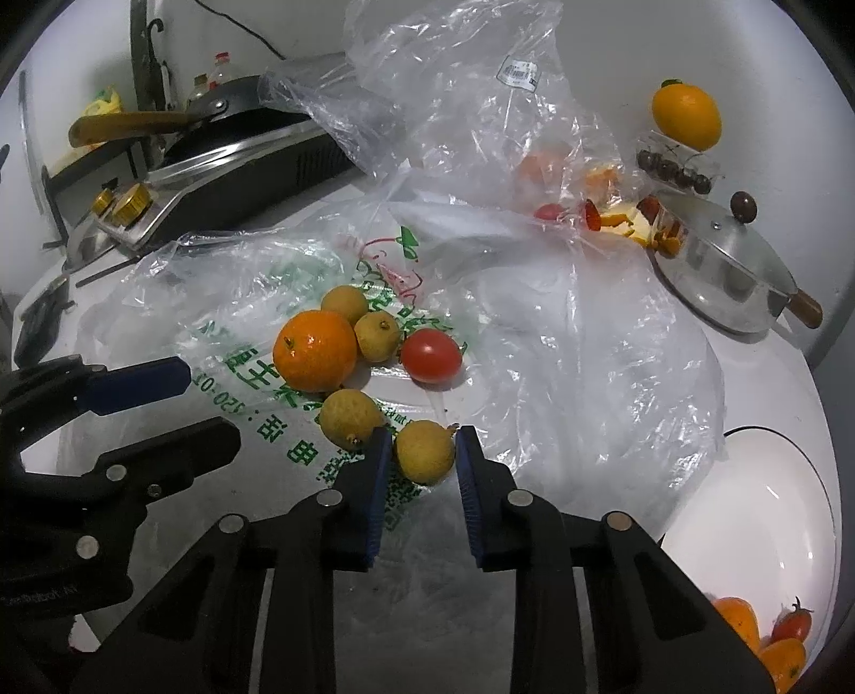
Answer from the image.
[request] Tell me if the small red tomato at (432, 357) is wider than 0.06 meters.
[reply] no
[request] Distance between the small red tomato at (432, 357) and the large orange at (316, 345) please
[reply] Roughly 0.051 meters.
